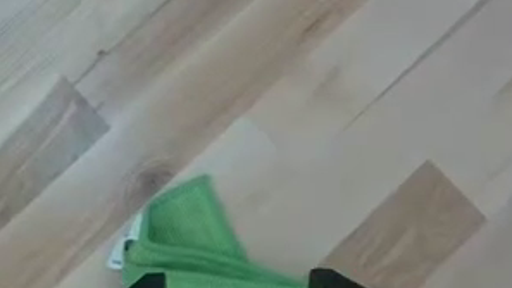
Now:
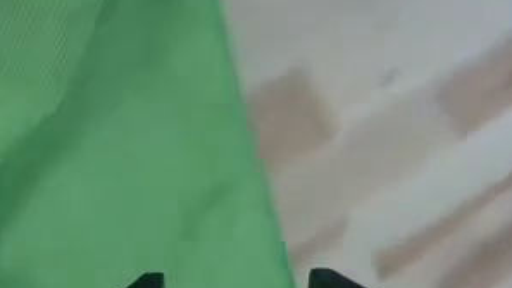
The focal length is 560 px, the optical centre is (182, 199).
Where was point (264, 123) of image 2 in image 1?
[401, 234]
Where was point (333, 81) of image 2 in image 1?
[469, 164]
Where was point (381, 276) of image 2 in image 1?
out of view
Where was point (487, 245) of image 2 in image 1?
out of view
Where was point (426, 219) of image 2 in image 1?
out of view
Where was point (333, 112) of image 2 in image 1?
[476, 199]
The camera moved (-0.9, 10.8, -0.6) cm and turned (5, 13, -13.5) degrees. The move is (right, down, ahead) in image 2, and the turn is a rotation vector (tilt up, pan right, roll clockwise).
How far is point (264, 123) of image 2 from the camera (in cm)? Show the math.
In image 1: (401, 234)
Lens distortion: small
Corrected for the turn = (401, 234) rotated by (-5, -13, 13.5) degrees = (248, 313)
Shift in y = 313 - 123 = 190 px
Pixels from centre = 313 - 199 = 114 px
Depth = (focal length * move down - pixels from centre * move ahead) / shift = (560 * 10.8 - 114 * (-0.6)) / 190 = (6048 - (-68.4)) / 190 = 6116.4 / 190 = 32.2 cm
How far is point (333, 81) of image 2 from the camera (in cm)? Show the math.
In image 1: (469, 164)
Lens distortion: small
Corrected for the turn = (469, 164) rotated by (-5, -13, 13.5) degrees = (319, 262)
Shift in y = 262 - 81 = 181 px
Pixels from centre = 262 - 199 = 63 px
Depth = (focal length * move down - pixels from centre * move ahead) / shift = (560 * 10.8 - 63 * (-0.6)) / 181 = (6048 - (-37.8)) / 181 = 6085.8 / 181 = 33.6 cm
